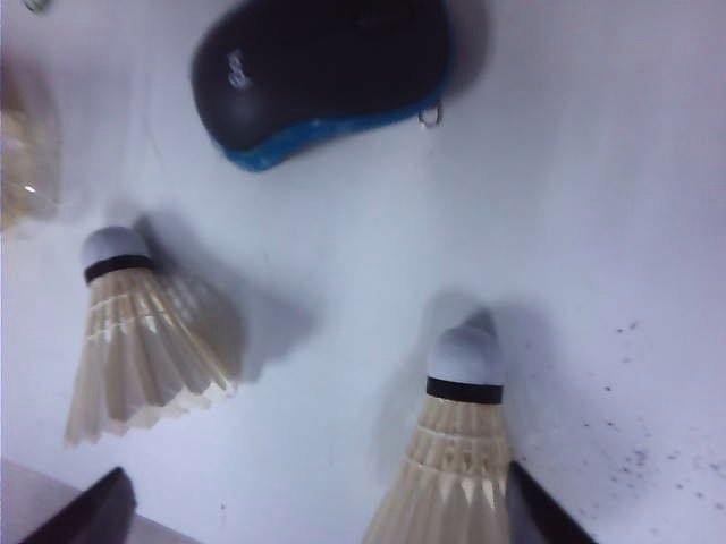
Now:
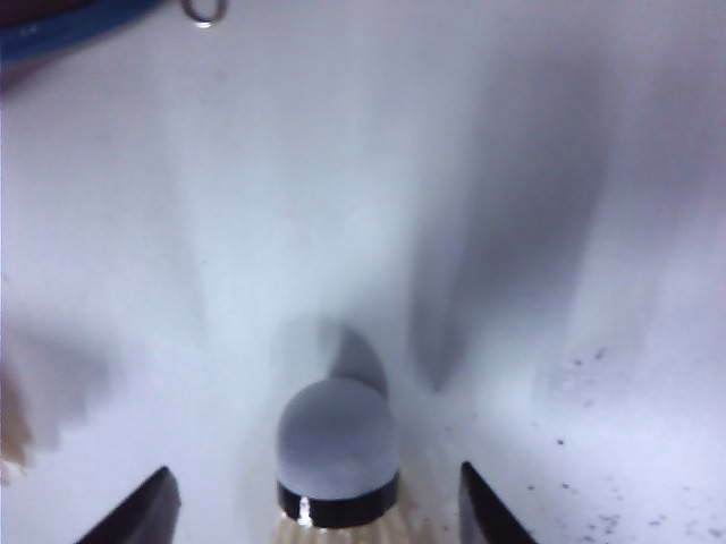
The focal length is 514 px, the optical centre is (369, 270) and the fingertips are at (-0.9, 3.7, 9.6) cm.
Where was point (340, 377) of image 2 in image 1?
[470, 325]
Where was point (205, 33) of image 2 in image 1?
[428, 132]
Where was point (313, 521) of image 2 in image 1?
[451, 398]
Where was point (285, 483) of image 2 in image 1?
[433, 375]
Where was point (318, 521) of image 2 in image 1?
[453, 398]
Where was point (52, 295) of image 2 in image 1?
[293, 269]
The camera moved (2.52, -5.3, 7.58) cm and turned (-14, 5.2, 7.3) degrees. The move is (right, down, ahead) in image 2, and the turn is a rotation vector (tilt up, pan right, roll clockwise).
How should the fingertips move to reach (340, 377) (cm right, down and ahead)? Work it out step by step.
Same point in image 1: (470, 325)
Lens distortion: small
With the camera's turn undone = (470, 325) rotated by (14, -5.2, -7.3) degrees = (421, 189)
Disparity in y = 189 - 377 = -188 px
Pixels from centre = 189 - 270 = -81 px
Depth = (focal length * move down - pixels from centre * move ahead) / disparity = (514 * (-5.3) - (-81) * 7.58) / (-188) = (-2724.2 - (-613.98)) / (-188) = -2110.22 / (-188) = 11.2 cm
Right of the camera = (x - centre x) * depth / focal length = (340 - 369) * 11.2 / 514 = -0.6 cm
Down from the camera = (y - centre y) * depth / focal length = (377 - 270) * 11.2 / 514 = 2.3 cm
From the fingertips = (right, down, depth) - fingertips = (-0.6, 2.3, 11.2) - (-0.9, 3.7, 9.6) = (0.3, -1.4, 1.6) cm
Would the fingertips close on that exact spot? no
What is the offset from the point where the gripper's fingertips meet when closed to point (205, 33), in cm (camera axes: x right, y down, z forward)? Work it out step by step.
Same point in image 1: (428, 132)
Lens distortion: small
With the camera's turn undone = (428, 132) rotated by (14, -5.2, -7.3) degrees = (356, -18)
Disparity in x = 356 - 205 = 151 px
Pixels from centre = 356 - 369 = -13 px
Depth = (focal length * move right - pixels from centre * move ahead) / disparity = (514 * 2.52 - (-13) * 7.58) / 151 = (1295.28 - (-98.54)) / 151 = 1393.82 / 151 = 9.2 cm
Right of the camera = (x - centre x) * depth / focal length = (205 - 369) * 9.2 / 514 = -2.9 cm
Down from the camera = (y - centre y) * depth / focal length = (33 - 270) * 9.2 / 514 = -4.2 cm
From the fingertips = (right, down, depth) - fingertips = (-2.9, -4.2, 9.2) - (-0.9, 3.7, 9.6) = (-2.0, -7.9, -0.4) cm
Would the fingertips close on that exact spot? no
